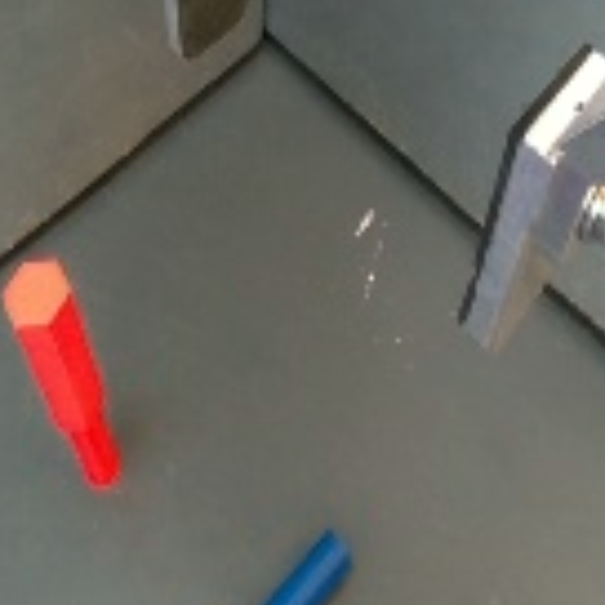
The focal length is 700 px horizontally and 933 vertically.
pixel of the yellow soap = no yellow soap in view
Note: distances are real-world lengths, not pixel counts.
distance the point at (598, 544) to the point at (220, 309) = 19.1 centimeters
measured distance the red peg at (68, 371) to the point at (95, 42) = 18.2 centimeters
